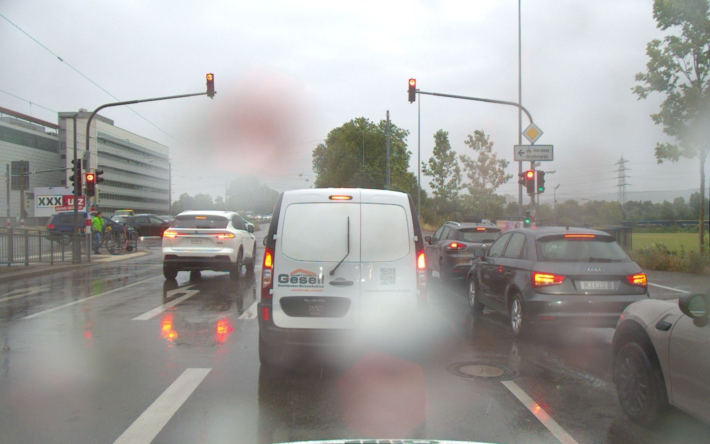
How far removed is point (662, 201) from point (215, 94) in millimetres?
16989

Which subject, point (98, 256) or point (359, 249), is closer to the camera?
point (359, 249)

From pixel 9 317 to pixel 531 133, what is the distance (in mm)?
18398

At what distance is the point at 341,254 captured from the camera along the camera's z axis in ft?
18.9

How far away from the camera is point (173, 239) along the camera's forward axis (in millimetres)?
14084

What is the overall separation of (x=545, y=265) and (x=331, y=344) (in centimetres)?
316

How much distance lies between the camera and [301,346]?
222 inches

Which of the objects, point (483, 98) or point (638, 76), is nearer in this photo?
point (638, 76)

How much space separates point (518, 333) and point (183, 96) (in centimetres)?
1854

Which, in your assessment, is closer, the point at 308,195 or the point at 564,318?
the point at 308,195

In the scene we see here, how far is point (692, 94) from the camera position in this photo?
16278 mm

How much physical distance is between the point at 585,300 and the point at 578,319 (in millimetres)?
249

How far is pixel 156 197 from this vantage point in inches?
550

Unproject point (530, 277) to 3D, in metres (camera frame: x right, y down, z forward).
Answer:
(2.15, 0.71, 7.55)

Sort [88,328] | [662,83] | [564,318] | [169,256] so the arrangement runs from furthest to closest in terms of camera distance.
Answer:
1. [88,328]
2. [662,83]
3. [169,256]
4. [564,318]

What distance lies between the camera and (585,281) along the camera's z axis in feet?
24.1

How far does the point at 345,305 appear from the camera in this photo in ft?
18.8

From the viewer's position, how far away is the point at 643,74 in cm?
1728

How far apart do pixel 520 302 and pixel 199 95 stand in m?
18.0

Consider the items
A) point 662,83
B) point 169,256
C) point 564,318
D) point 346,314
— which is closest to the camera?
point 346,314

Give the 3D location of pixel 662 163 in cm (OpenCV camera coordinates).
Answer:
(1102, -191, 2180)

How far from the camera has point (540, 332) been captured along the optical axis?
291 inches

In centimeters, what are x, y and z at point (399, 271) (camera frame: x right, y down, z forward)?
(37, 49, 579)
